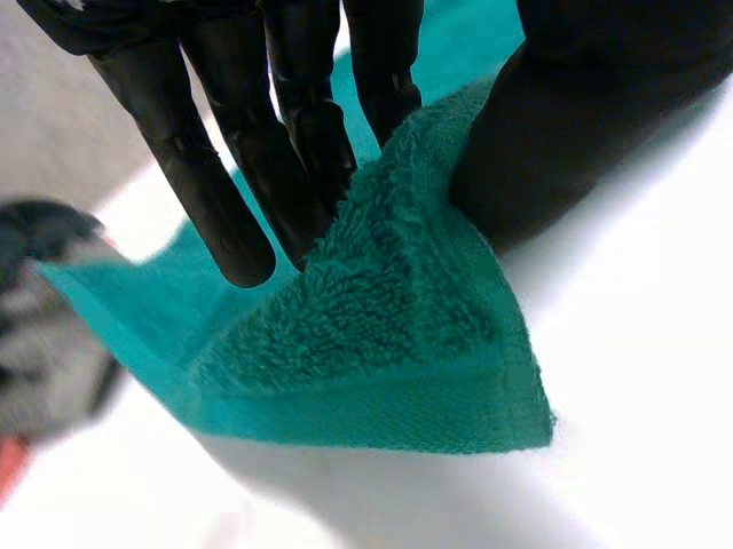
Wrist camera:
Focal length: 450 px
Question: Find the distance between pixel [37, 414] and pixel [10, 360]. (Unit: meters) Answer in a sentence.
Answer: In the real scene, pixel [37, 414] and pixel [10, 360] are separated by 0.038 m, point to point.

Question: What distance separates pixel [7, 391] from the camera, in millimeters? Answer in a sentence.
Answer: In camera coordinates, pixel [7, 391] has a depth of 266 mm.

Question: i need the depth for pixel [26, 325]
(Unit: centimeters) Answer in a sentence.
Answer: The range from the camera to pixel [26, 325] is 28.4 cm.

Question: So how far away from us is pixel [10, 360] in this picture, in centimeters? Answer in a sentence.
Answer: Pixel [10, 360] is at a depth of 27.0 cm.

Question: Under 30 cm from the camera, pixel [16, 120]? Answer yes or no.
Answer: no

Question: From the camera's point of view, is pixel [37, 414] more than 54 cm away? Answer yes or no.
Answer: no

